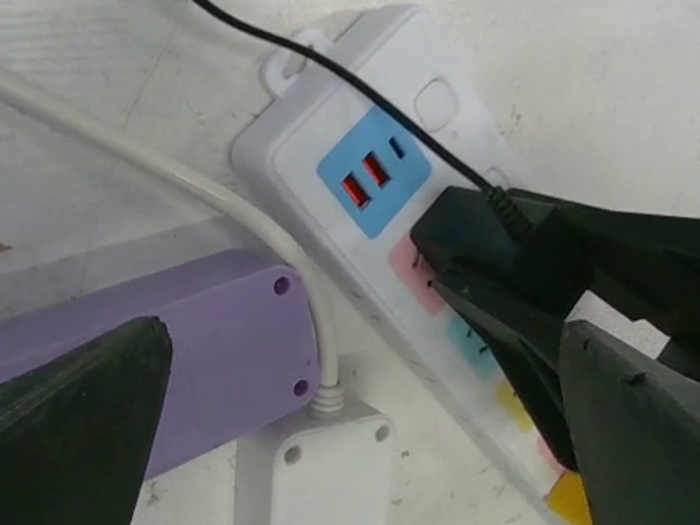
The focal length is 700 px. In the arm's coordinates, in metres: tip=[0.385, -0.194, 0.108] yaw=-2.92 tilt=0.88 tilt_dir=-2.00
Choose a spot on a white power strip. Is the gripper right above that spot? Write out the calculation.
White power strip: pixel (340, 174)
Spot straight below the gripper: (207, 253)
Gap right in the picture ≈ 0.039 m
Gap up in the picture ≈ 0.023 m
Picture right, in the arm's axes = (cos(yaw), sin(yaw)) = (cos(-2.92), sin(-2.92)) = (-0.976, -0.220)
Picture up, in the arm's axes = (-sin(yaw), cos(yaw)) = (0.220, -0.976)
Move = gap right · picture right + gap up · picture up = 0.039 · (-0.976, -0.220) + 0.023 · (0.220, -0.976) = (-0.033, -0.031) m
Target = tip + move = (0.385, -0.194) + (-0.033, -0.031) = (0.352, -0.225) m
Distance to move = √((-0.033)² + (-0.031)²) = 0.045 m
Lined up (within 0.02 m)? 0.045 ≥ 0.02, so no
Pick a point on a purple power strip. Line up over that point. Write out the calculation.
Purple power strip: pixel (230, 300)
Spot straight below the gripper: (207, 253)
Gap right in the picture ≈ 0.000 m
Gap up in the picture ≈ -0.011 m
Picture right, in the arm's axes = (cos(yaw), sin(yaw)) = (cos(-2.92), sin(-2.92)) = (-0.976, -0.220)
Picture up, in the arm's axes = (-sin(yaw), cos(yaw)) = (0.220, -0.976)
Move = gap right · picture right + gap up · picture up = 0.000 · (-0.976, -0.220) + (-0.011) · (0.220, -0.976) = (-0.002, 0.011) m
Target = tip + move = (0.385, -0.194) + (-0.002, 0.011) = (0.383, -0.183) m
Distance to move = √((-0.002)² + 0.011²) = 0.011 m
Lined up already (within 0.02 m)? 0.011 < 0.02, so yes
